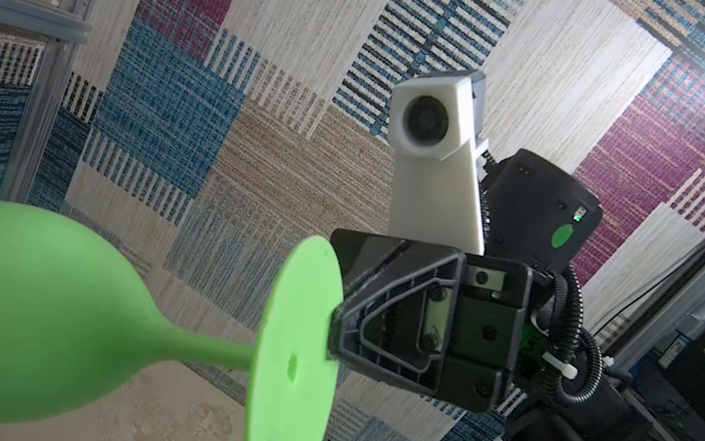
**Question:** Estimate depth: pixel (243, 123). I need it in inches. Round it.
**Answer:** 28in.

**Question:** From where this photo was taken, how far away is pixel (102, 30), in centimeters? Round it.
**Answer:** 69cm.

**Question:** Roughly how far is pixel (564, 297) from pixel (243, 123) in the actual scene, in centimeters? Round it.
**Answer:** 55cm.

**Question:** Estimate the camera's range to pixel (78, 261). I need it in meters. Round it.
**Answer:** 0.13m.

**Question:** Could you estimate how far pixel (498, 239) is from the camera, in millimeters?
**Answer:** 285mm.

